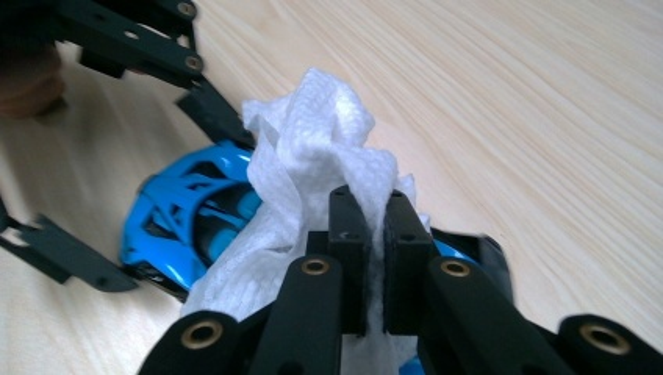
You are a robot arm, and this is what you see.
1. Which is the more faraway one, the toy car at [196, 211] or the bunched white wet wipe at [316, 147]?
It would be the toy car.
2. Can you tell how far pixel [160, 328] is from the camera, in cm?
It's about 13.1 centimeters away.
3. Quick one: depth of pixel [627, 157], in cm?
19.3 centimeters from the camera.
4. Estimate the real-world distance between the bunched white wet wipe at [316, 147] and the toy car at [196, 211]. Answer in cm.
It comes to 6.2 centimeters.
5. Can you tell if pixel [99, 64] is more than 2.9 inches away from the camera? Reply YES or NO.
YES.
